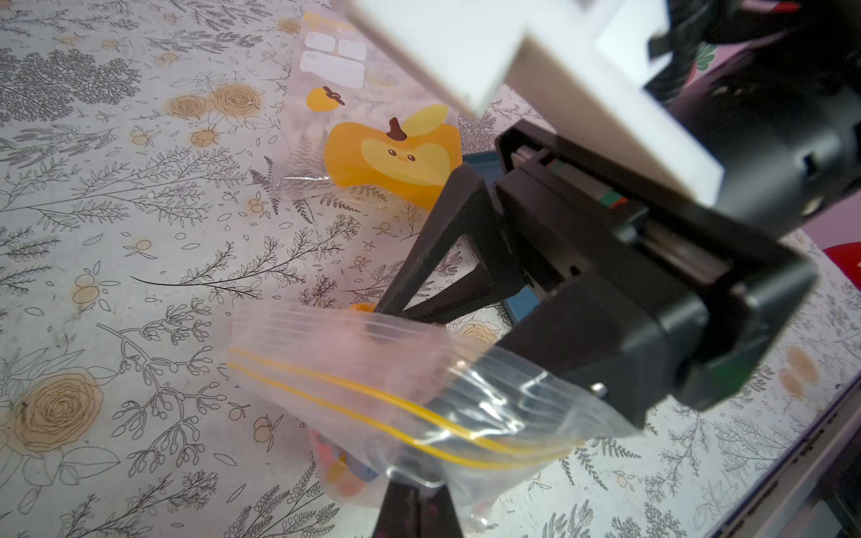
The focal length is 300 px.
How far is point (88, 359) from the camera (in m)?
0.179
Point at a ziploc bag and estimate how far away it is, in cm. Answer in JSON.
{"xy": [369, 131], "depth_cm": 26.6}
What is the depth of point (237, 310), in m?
0.210
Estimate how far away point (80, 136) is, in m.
0.238
